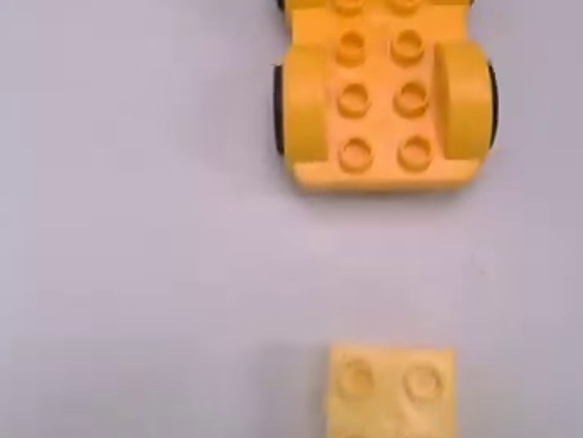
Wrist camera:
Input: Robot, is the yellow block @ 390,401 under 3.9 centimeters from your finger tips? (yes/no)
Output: no
